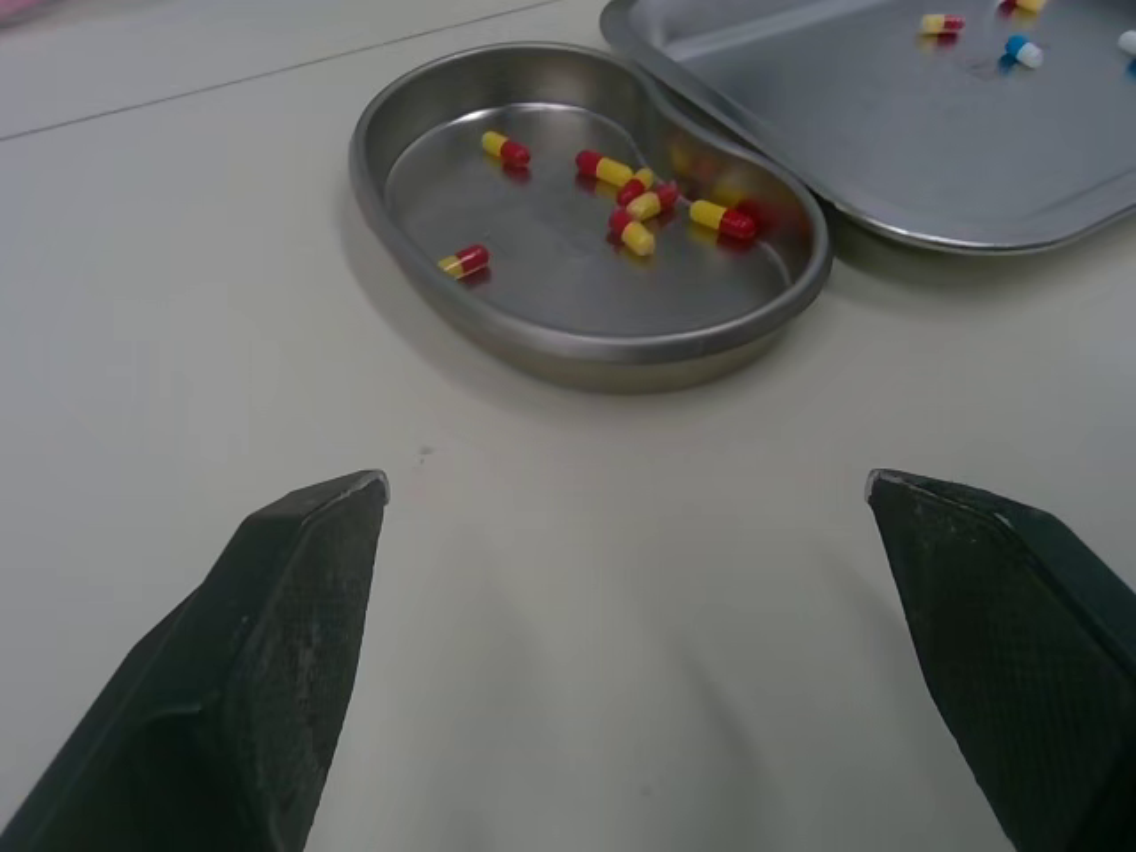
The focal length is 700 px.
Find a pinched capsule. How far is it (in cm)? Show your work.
Pixel: (732, 222)
Opposite edges: (691, 206), (755, 232)
Size in pixels = √((755 - 691)² + (232 - 206)²) = 69 px
True size ≈ 2.2 cm
Depth = focal length · true size / size in pixels = 700 · 2.2 / 69 = 22.3 cm
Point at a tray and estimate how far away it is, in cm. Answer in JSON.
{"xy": [586, 315], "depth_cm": 19.8}
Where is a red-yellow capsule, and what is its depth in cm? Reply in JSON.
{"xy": [636, 238], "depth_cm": 21.2}
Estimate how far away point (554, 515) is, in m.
0.153
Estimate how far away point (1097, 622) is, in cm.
6.1
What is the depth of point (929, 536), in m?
0.087
